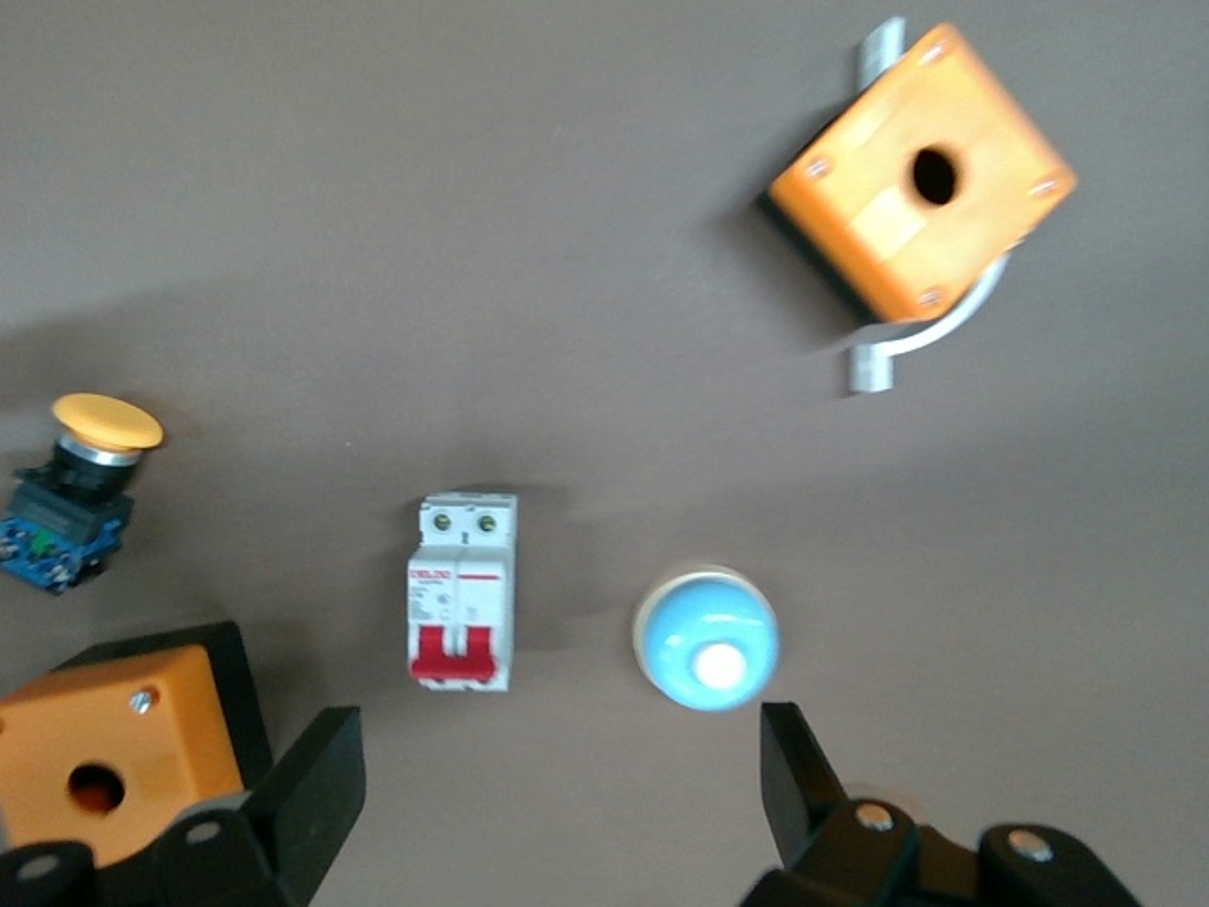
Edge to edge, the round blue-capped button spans 64 mm.
